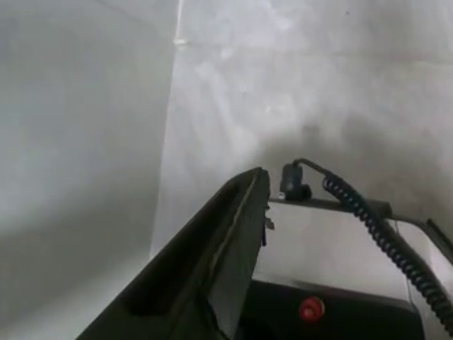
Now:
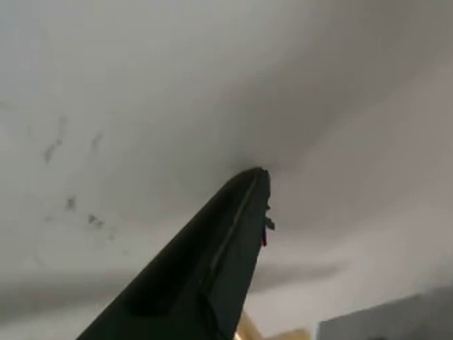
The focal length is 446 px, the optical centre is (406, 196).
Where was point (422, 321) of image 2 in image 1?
[436, 174]
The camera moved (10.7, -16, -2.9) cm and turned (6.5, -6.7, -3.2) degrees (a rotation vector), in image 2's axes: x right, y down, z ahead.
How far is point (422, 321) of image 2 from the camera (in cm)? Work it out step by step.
In image 1: (436, 174)
Lens distortion: small
Without the rotation = (436, 174) rotated by (-6.5, 6.7, 3.2) degrees = (489, 228)
Disparity in y = 228 - 321 = -93 px
Pixels from centre = 228 - 196 = 32 px
Depth = (focal length * move down - pixels from centre * move ahead) / disparity = (446 * (-16) - 32 * (-2.9)) / (-93) = (-7136 - (-92.8)) / (-93) = -7043.2 / (-93) = 75.7 cm
